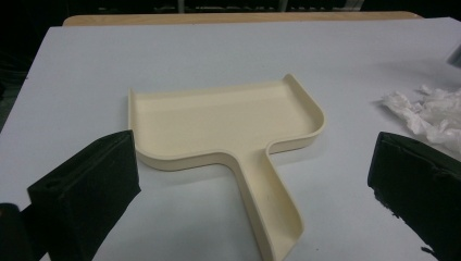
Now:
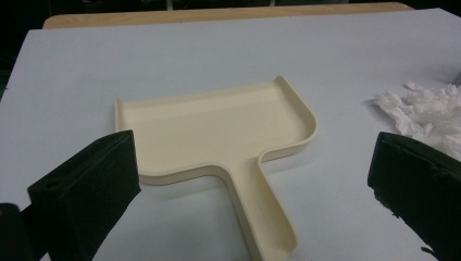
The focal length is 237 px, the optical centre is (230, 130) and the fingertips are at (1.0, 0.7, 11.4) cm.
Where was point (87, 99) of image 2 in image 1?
[102, 90]
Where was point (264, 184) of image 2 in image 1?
[272, 173]
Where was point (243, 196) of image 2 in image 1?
[251, 184]
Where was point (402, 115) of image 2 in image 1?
[412, 115]
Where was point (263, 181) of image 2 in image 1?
[271, 170]
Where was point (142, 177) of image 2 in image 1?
[152, 162]
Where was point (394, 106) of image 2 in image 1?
[403, 106]
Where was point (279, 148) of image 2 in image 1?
[288, 139]
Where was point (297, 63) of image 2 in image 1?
[306, 64]
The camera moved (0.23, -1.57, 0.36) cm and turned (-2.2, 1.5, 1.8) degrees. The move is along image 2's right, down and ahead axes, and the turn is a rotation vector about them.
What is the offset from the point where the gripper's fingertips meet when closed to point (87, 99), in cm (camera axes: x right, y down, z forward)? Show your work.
Same point in image 1: (102, 90)
Lens distortion: small
Without the rotation = (102, 90) rotated by (2.2, -1.5, -1.8) degrees = (92, 84)
Parallax in y = 84 − 99 = -15 px
Pixels from centre = 84 − 130 = -46 px
Depth = (focal length × move down − pixels from centre × move ahead) / parallax = (237 × (-1.57) − (-46) × 0.36) / (-15) = (-372.09 − (-16.56)) / (-15) = -355.53 / (-15) = 23.7 cm
Right of the camera = (x − centre x) × depth / focal length = (87 − 230) × 23.7 / 237 = -14.3 cm
Down from the camera = (y − centre y) × depth / focal length = (99 − 130) × 23.7 / 237 = -3.1 cm
Offset = (right, down, depth) − fingertips = (-14.3, -3.1, 23.7) − (1.0, 0.7, 11.4) = (-15.3, -3.8, 12.3) cm
Would closing now pinch that exact spot? no
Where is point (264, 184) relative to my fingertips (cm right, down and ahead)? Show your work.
Same point in image 1: (272, 173)
Lens distortion: small
Without the rotation = (272, 173) rotated by (2.2, -1.5, -1.8) degrees = (267, 162)
Parallax in y = 162 − 184 = -22 px
Pixels from centre = 162 − 130 = 32 px
Depth = (focal length × move down − pixels from centre × move ahead) / parallax = (237 × (-1.57) − 32 × 0.36) / (-22) = (-372.09 − 11.52) / (-22) = -383.61 / (-22) = 17.4 cm
Right of the camera = (x − centre x) × depth / focal length = (264 − 230) × 17.4 / 237 = 2.5 cm
Down from the camera = (y − centre y) × depth / focal length = (184 − 130) × 17.4 / 237 = 4.0 cm
Offset = (right, down, depth) − fingertips = (2.5, 4.0, 17.4) − (1.0, 0.7, 11.4) = (1.5, 3.3, 6.0) cm
Would closing now pinch that exact spot? no
